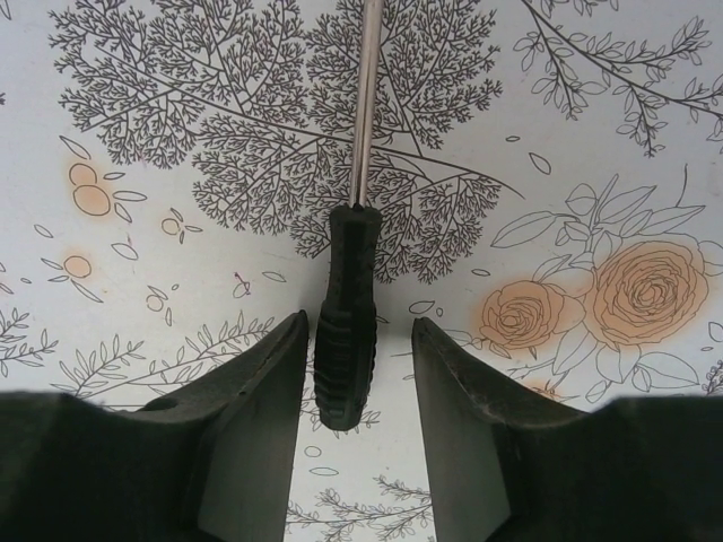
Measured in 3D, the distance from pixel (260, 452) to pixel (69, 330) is 110 mm.
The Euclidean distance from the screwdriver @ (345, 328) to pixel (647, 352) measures 107 mm.
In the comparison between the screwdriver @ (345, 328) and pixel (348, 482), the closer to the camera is the screwdriver @ (345, 328).
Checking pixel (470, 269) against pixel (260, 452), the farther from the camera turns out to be pixel (470, 269).
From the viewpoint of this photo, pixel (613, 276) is 142 mm away.
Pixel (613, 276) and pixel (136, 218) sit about 153 mm from each other.
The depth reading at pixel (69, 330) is 153 mm.
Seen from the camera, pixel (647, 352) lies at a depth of 153 mm.
